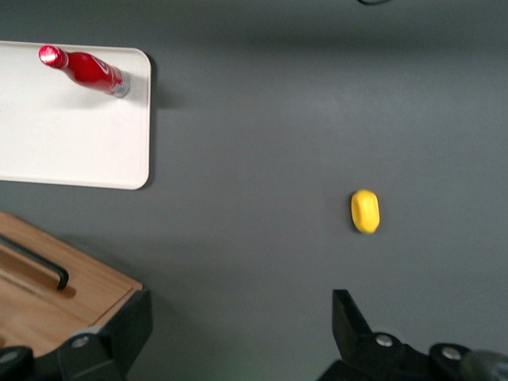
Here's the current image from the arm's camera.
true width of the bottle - 1.9 inches.
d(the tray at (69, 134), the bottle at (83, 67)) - 8.1 inches.
